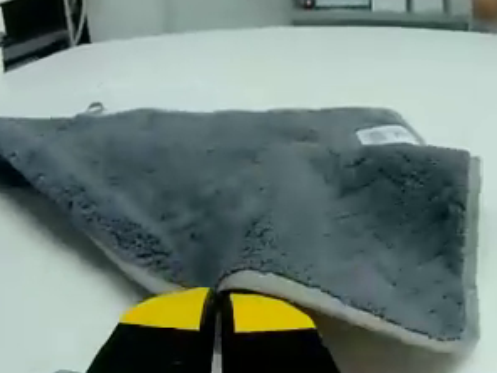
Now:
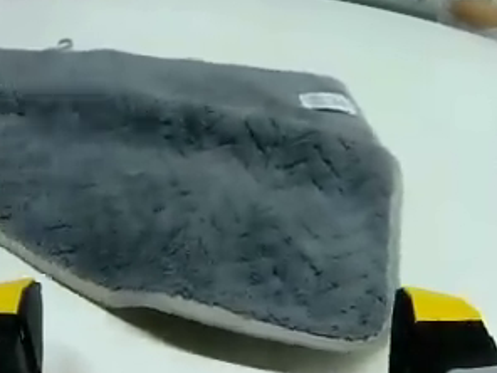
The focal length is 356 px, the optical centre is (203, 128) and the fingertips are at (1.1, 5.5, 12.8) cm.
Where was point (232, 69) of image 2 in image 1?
[281, 116]
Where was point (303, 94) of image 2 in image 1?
[360, 131]
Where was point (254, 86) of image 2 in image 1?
[308, 130]
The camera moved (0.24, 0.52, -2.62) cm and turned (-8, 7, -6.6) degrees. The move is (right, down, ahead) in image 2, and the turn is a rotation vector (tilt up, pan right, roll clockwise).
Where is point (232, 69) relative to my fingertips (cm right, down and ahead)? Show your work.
In image 1: (281, 116)
Lens distortion: small
Corrected for the turn = (281, 116) rotated by (8, -7, 6.6) degrees = (241, 73)
Disparity in x = 241 - 232 = 9 px, too small to triangulate
Depth: about 34.5 cm
Right of the camera = (x - centre x) * depth / focal length = (232 - 203) * 34.5 / 356 = 2.8 cm
Down from the camera = (y - centre y) * depth / focal length = (69 - 128) * 34.5 / 356 = -5.7 cm
From the fingertips = (right, down, depth) - fingertips = (2.8, -5.7, 34.5) - (1.1, 5.5, 12.8) = (1.7, -11.2, 21.7) cm
Is that point where the fingertips would close? no
